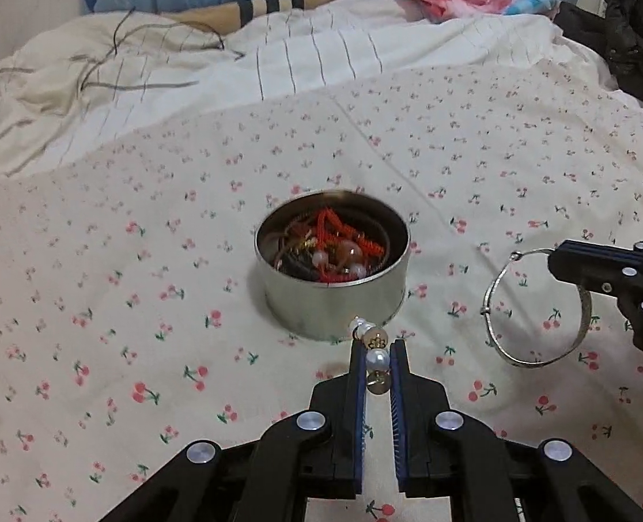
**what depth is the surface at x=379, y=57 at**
57.4cm

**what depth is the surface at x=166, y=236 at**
28.4cm

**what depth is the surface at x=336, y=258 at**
22.5cm

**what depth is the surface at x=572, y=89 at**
49.3cm

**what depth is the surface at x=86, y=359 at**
20.3cm

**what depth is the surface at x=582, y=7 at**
91.1cm

